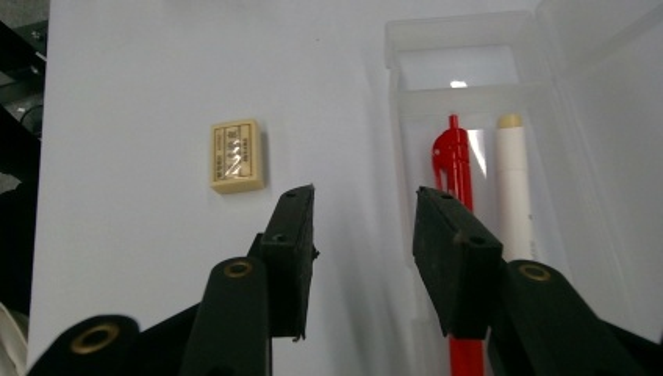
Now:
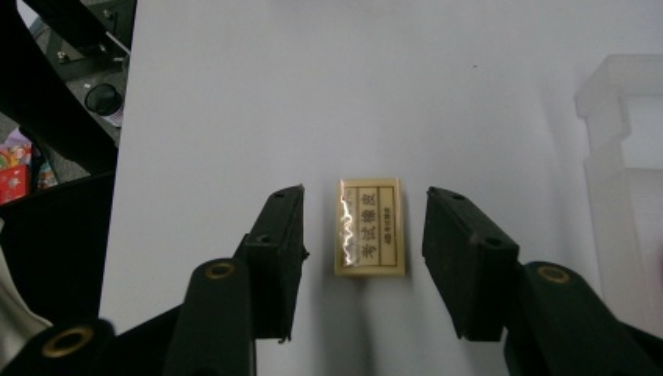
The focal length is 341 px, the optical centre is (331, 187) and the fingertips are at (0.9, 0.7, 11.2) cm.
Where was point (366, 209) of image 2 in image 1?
[230, 141]
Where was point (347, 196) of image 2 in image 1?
[217, 135]
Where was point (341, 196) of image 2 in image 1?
[213, 135]
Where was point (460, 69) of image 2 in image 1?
[307, 43]
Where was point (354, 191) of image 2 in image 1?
[222, 131]
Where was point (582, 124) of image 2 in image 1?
[388, 72]
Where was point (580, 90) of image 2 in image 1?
[385, 49]
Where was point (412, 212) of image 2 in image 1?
[272, 145]
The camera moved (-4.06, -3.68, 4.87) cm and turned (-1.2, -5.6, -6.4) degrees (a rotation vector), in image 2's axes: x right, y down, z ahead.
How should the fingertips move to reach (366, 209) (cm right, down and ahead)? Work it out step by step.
Match in image 1: (230, 141)
Lens distortion: small
Corrected for the turn = (230, 141) rotated by (1.2, 5.6, 6.4) degrees = (271, 126)
Parallax in x = 271 - 366 = -95 px
Pixels from centre = 271 - 331 = -60 px
Depth = (focal length * move right - pixels from centre * move ahead) / parallax = (341 * (-4.06) - (-60) * 4.87) / (-95) = (-1384.46 - (-292.2)) / (-95) = -1092.26 / (-95) = 11.5 cm
Right of the camera = (x - centre x) * depth / focal length = (366 - 331) * 11.5 / 341 = 1.2 cm
Down from the camera = (y - centre y) * depth / focal length = (209 - 187) * 11.5 / 341 = 0.7 cm
Offset = (right, down, depth) - fingertips = (1.2, 0.7, 11.5) - (0.9, 0.7, 11.2) = (0.3, 0.0, 0.3) cm
Between the fingers? yes
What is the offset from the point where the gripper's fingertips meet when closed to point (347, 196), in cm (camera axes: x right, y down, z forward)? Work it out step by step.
Match in image 1: (217, 135)
Lens distortion: small
Corrected for the turn = (217, 135) rotated by (1.2, 5.6, 6.4) degrees = (259, 119)
Parallax in x = 259 - 347 = -88 px
Pixels from centre = 259 - 331 = -72 px
Depth = (focal length * move right - pixels from centre * move ahead) / parallax = (341 * (-4.06) - (-72) * 4.87) / (-88) = (-1384.46 - (-350.64)) / (-88) = -1033.82 / (-88) = 11.7 cm
Right of the camera = (x - centre x) * depth / focal length = (347 - 331) * 11.7 / 341 = 0.5 cm
Down from the camera = (y - centre y) * depth / focal length = (196 - 187) * 11.7 / 341 = 0.3 cm
Offset = (right, down, depth) - fingertips = (0.5, 0.3, 11.7) - (0.9, 0.7, 11.2) = (-0.4, -0.4, 0.5) cm
Between the fingers? maybe
